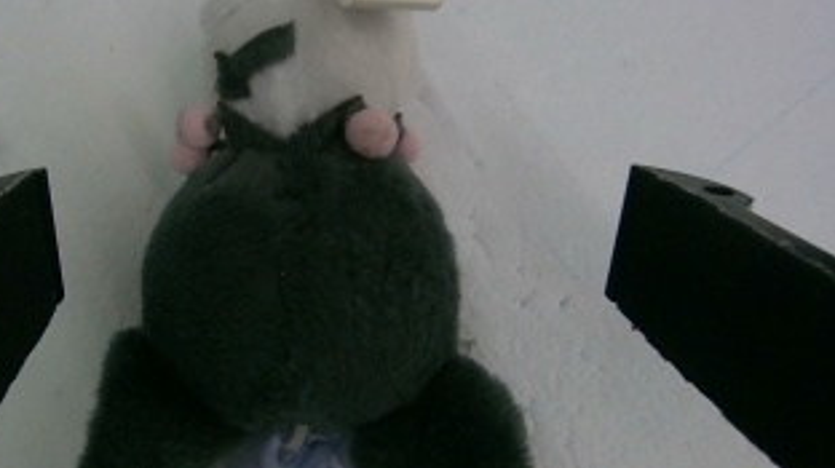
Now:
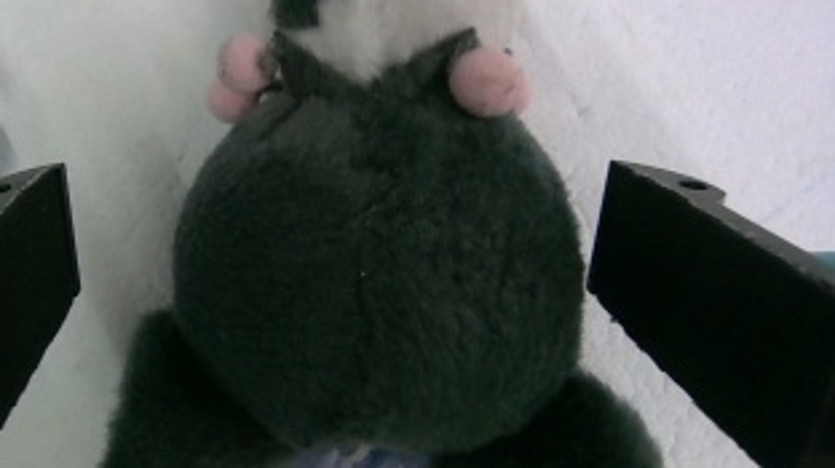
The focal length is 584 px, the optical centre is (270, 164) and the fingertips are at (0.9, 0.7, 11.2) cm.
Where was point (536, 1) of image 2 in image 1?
[435, 77]
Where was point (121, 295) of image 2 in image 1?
[99, 326]
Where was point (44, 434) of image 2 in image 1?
[26, 456]
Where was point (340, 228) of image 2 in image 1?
[265, 241]
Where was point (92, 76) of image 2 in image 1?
[75, 143]
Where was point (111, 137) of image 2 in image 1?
[90, 194]
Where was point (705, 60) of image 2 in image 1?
[571, 120]
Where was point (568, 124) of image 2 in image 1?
[466, 173]
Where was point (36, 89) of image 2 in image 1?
[27, 155]
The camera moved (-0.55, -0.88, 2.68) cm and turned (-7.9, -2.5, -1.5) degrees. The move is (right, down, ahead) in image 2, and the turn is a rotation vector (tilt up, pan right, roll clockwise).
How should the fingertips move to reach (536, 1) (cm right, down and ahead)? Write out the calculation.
Same point in image 1: (435, 77)
Lens distortion: small
Without the rotation = (435, 77) rotated by (7.9, 2.5, 1.5) degrees = (472, -4)
Parallax in x = 472 − 536 = -64 px
Pixels from centre = 472 − 270 = 202 px
Depth = (focal length × move right − pixels from centre × move ahead) ÷ parallax = (584 × (-0.55) − 202 × 2.68) ÷ (-64) = (-321.2 − 541.36) ÷ (-64) = -862.56 ÷ (-64) = 13.5 cm
Right of the camera = (x − centre x) × depth ÷ focal length = (536 − 270) × 13.5 ÷ 584 = 6.1 cm
Down from the camera = (y − centre y) × depth ÷ focal length = (1 − 164) × 13.5 ÷ 584 = -3.8 cm
Offset = (right, down, depth) − fingertips = (6.1, -3.8, 13.5) − (0.9, 0.7, 11.2) = (5.2, -4.5, 2.3) cm
Is that point where the fingertips would close? no
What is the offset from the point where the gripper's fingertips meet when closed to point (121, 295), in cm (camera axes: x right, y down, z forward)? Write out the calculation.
Same point in image 1: (99, 326)
Lens distortion: small
Without the rotation = (99, 326) rotated by (7.9, 2.5, 1.5) degrees = (128, 237)
Parallax in y = 237 − 295 = -58 px
Pixels from centre = 237 − 164 = 73 px
Depth = (focal length × move down − pixels from centre × move ahead) ÷ parallax = (584 × (-0.88) − 73 × 2.68) ÷ (-58) = (-513.92 − 195.64) ÷ (-58) = -709.56 ÷ (-58) = 12.2 cm
Right of the camera = (x − centre x) × depth ÷ focal length = (121 − 270) × 12.2 ÷ 584 = -3.1 cm
Down from the camera = (y − centre y) × depth ÷ focal length = (295 − 164) × 12.2 ÷ 584 = 2.7 cm
Offset = (right, down, depth) − fingertips = (-3.1, 2.7, 12.2) − (0.9, 0.7, 11.2) = (-4.0, 2.0, 1.0) cm
Is that point where the fingertips would close? no
